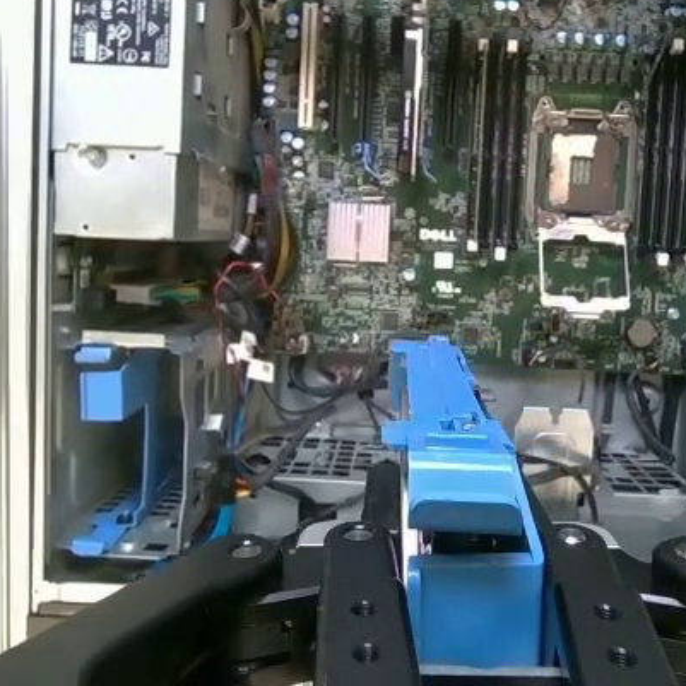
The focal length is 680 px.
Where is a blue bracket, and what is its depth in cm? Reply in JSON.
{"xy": [473, 601], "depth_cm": 10.5}
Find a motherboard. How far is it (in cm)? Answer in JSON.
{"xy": [491, 129], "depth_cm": 49.0}
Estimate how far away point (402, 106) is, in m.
0.42
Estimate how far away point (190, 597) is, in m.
0.09
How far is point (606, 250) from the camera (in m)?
0.50
